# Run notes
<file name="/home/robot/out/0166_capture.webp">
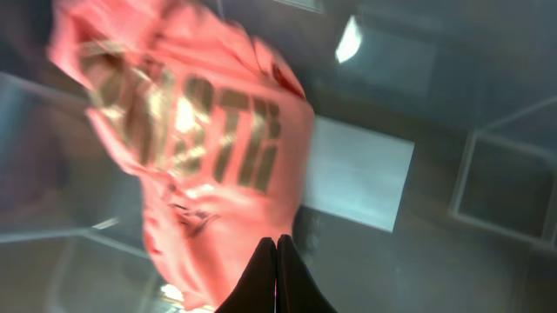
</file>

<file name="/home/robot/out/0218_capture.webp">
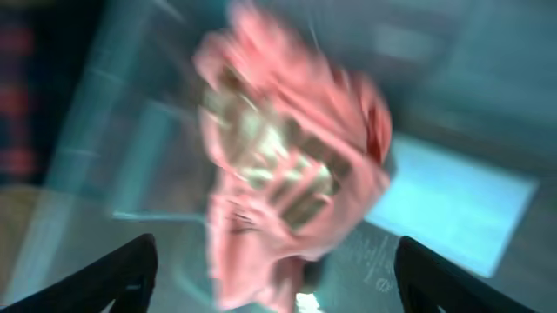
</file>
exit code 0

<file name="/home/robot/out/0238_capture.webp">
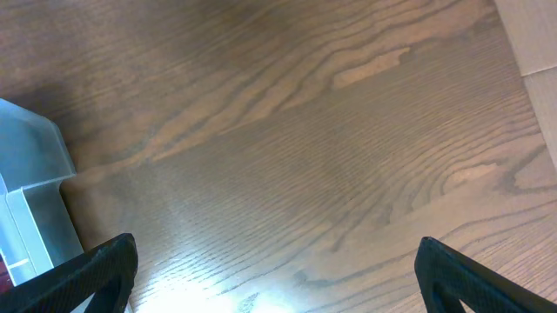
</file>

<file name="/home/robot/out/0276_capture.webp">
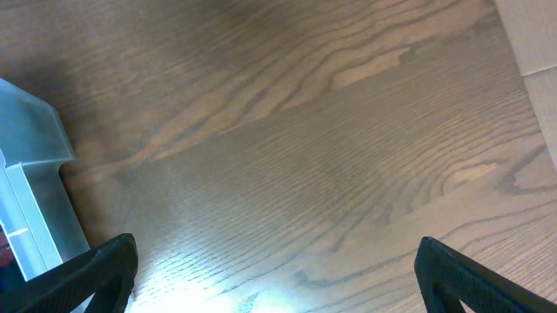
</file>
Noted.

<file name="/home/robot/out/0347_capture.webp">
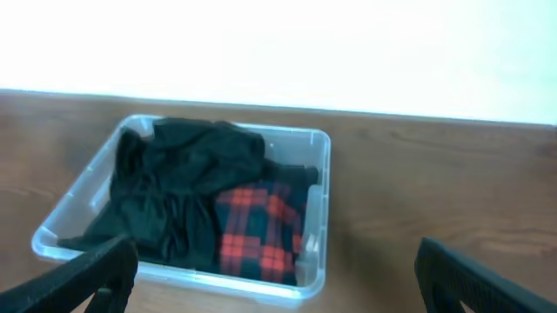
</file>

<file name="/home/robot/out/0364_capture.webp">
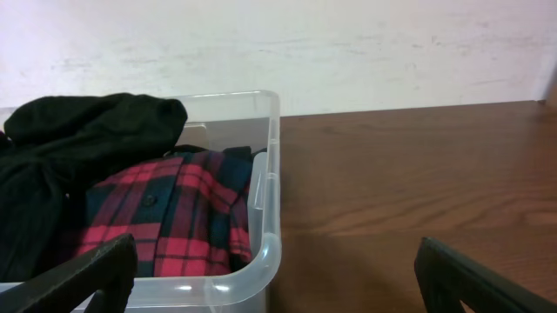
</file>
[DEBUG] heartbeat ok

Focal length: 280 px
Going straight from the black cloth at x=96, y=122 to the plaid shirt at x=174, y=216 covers 7.0 in.
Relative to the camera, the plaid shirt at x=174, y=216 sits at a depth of 8.3 in.
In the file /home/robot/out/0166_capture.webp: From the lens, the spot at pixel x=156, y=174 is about 7.7 in away.
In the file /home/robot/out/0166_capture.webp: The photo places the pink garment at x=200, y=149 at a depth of 7.6 in.
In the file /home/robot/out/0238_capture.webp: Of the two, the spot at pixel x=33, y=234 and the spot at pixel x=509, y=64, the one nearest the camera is the spot at pixel x=33, y=234.
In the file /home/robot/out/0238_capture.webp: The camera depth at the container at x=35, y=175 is 8.4 in.
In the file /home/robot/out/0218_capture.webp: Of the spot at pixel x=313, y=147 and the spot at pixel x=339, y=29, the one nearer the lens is the spot at pixel x=313, y=147.
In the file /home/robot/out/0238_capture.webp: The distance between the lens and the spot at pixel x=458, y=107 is 14.9 in.
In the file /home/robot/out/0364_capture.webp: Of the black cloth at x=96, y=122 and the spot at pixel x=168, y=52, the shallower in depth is the black cloth at x=96, y=122.
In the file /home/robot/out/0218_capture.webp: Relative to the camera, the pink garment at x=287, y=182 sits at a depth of 7.9 in.
